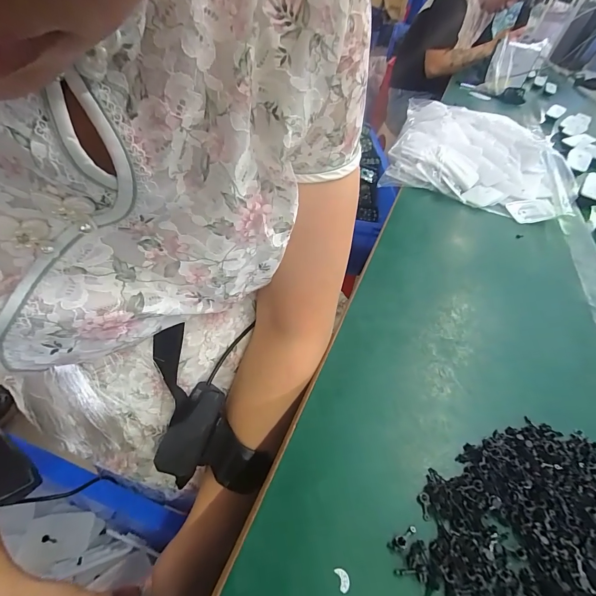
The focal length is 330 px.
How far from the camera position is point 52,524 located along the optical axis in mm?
373

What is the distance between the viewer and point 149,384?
0.278 meters

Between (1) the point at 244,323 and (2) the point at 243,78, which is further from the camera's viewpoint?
(1) the point at 244,323

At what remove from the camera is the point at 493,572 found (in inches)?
7.21

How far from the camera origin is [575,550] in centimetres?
19.2

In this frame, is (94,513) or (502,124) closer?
(94,513)

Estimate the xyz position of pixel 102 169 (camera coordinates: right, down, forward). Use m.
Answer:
(-0.085, -0.056, 0.144)

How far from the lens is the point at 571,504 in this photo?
212mm

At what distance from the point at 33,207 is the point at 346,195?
0.187 m

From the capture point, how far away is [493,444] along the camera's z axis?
9.40 inches

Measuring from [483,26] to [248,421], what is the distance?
165.8 cm

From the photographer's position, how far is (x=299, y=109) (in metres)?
0.170

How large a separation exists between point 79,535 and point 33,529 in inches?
2.08

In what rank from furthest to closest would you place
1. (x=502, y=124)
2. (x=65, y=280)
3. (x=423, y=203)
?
1. (x=502, y=124)
2. (x=423, y=203)
3. (x=65, y=280)

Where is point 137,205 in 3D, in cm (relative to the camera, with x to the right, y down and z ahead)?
(-7.9, -4.6, 16.4)

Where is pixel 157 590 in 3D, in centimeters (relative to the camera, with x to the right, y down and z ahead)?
(-11.3, 23.4, 26.6)

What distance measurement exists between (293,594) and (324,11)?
55.5 cm

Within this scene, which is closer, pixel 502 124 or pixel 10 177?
pixel 10 177

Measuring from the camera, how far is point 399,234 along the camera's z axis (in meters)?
0.552

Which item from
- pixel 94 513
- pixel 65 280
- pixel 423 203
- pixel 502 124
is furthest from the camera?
pixel 502 124

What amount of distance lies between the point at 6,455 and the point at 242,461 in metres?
0.201

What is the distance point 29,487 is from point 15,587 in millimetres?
67

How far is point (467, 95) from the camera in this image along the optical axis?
1.084 meters
